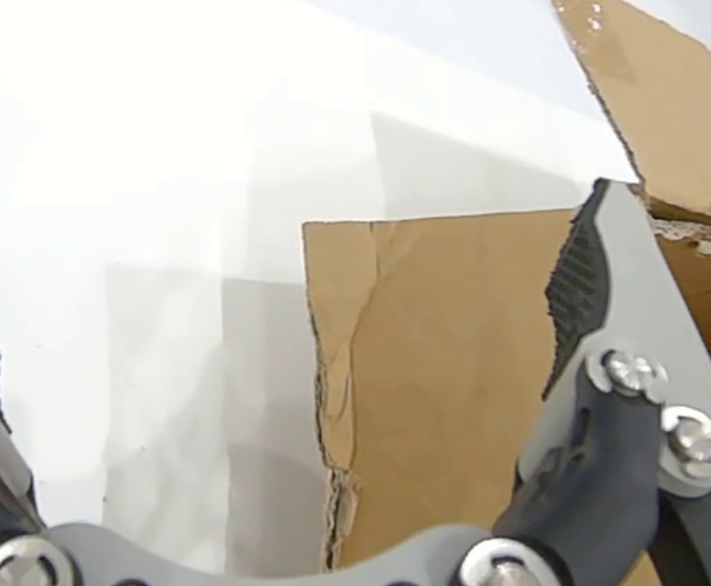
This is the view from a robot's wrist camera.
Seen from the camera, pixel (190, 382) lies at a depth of 29 cm.
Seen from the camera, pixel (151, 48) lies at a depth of 32 cm.
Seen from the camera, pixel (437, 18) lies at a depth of 168 cm.
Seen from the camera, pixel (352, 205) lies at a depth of 38 cm.
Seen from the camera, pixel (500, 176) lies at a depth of 49 cm.
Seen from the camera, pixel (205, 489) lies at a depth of 28 cm.
